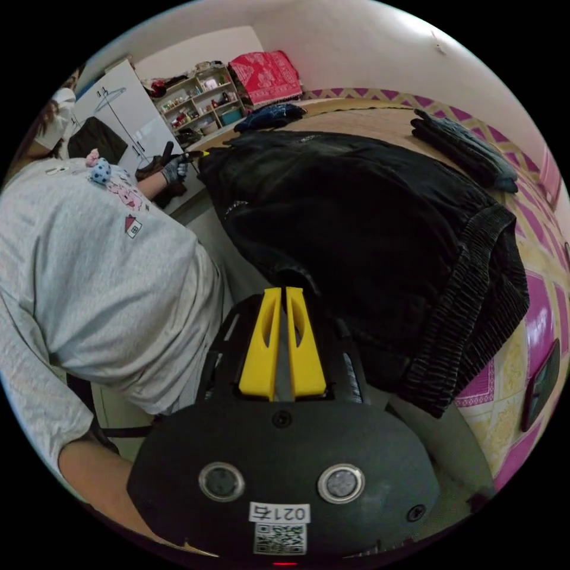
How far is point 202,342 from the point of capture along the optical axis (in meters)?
0.310

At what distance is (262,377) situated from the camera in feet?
0.208

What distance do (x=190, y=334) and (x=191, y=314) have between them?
0.039 m

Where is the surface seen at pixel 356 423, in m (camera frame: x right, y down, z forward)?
(0.022, 0.043, 0.041)

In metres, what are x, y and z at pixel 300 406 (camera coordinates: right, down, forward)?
(0.004, 0.039, 0.048)

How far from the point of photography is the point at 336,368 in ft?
0.217

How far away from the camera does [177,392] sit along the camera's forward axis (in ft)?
0.838

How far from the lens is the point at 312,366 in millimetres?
68

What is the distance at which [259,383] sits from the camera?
6.1 centimetres

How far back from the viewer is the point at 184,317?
0.922 feet

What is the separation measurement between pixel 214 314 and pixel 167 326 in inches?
4.11

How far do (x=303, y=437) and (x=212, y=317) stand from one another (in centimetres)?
33.9

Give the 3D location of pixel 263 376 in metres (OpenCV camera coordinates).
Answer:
(-0.010, 0.036, 0.064)

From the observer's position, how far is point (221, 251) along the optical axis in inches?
18.89

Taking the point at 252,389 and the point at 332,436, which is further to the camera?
the point at 252,389

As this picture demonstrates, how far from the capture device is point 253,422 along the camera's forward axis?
0.043 m

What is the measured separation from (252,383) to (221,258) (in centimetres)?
46.1
